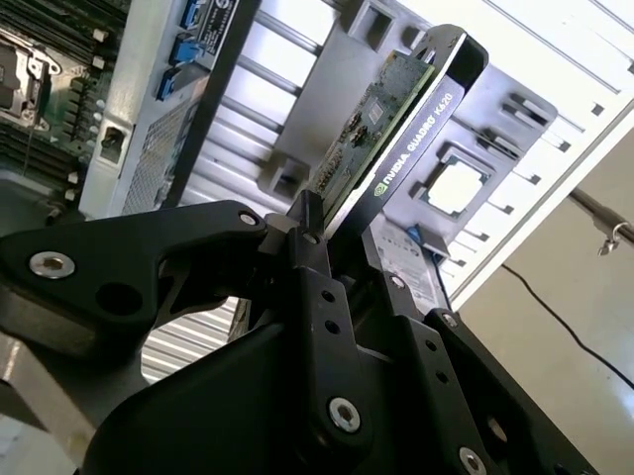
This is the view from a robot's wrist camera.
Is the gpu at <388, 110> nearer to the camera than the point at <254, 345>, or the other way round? The point at <254, 345>
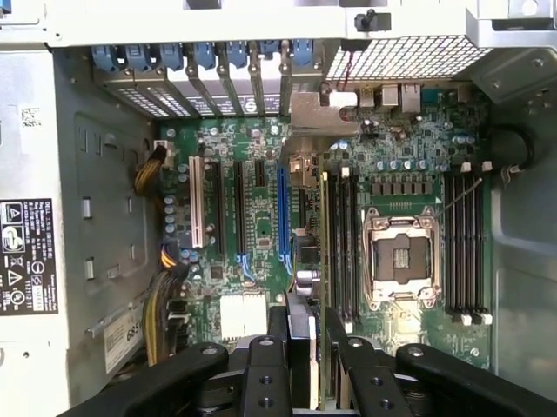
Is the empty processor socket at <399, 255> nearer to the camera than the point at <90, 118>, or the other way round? The point at <90, 118>
